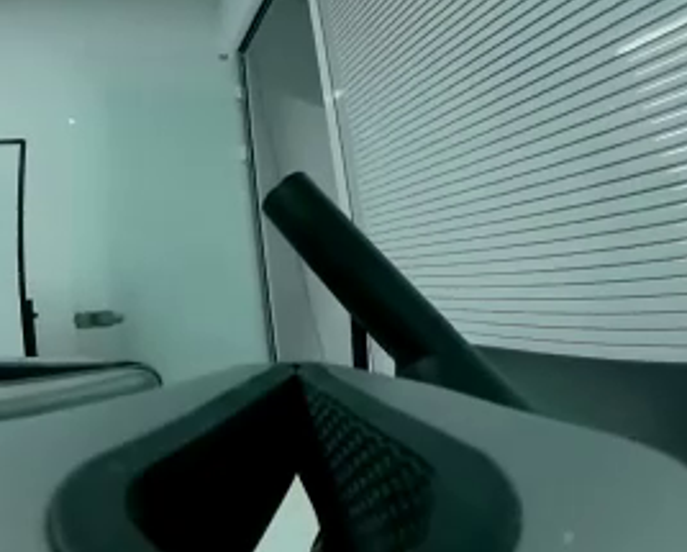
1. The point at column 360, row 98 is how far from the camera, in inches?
35.5
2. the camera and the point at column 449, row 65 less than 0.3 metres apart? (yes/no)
no
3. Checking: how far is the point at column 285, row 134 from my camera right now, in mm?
1859
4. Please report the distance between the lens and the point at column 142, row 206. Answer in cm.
158.9
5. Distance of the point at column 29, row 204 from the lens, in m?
1.389
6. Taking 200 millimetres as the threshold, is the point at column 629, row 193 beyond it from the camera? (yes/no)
yes
